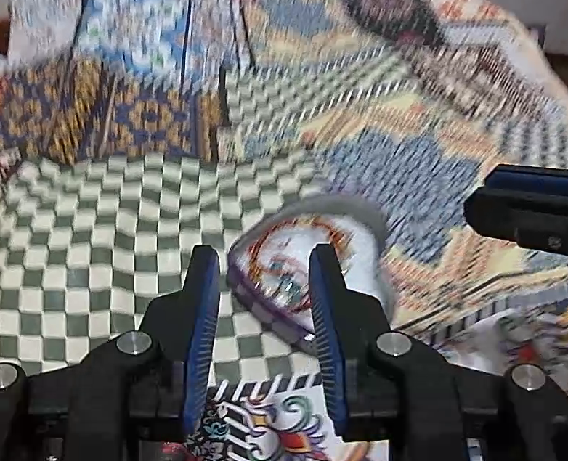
> How far is the purple-rimmed jewelry tin near 363,230 to pixel 186,157 in inches?
About 6.4 in.
